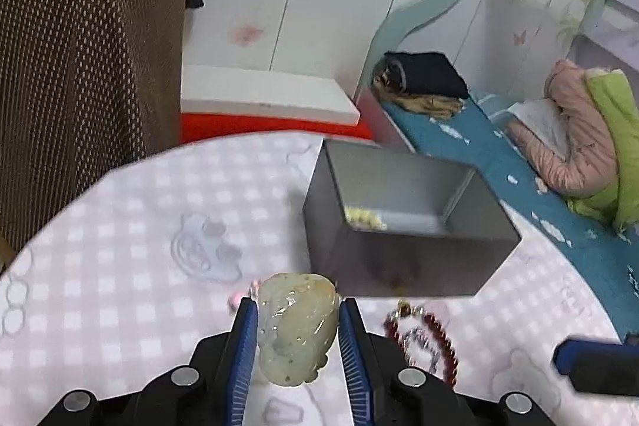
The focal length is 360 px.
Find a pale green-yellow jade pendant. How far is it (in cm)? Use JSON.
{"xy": [298, 345], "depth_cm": 11.7}
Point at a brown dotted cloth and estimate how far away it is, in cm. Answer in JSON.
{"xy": [50, 75], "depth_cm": 45.4}
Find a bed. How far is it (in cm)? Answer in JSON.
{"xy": [498, 137], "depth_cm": 128.6}
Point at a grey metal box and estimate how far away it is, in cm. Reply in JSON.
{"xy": [415, 263], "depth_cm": 22.4}
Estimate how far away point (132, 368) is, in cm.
17.5
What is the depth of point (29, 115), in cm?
49.4
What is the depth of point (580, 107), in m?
0.987
